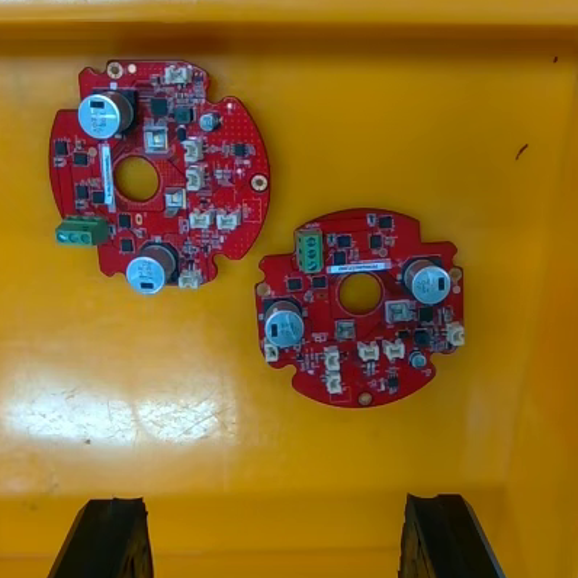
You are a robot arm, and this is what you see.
I need the width of the capacitor at 100,116. A rough figure will do. roughly 2 centimetres
Please, the length of the green terminal block at 71,233? A rough figure will do. roughly 2 centimetres
More than 20 centimetres wide: is that true of the round red circuit board at 420,299? Yes or no? no
Which of these two is further from the camera: the capacitor at 100,116, the yellow bin at 475,25? the capacitor
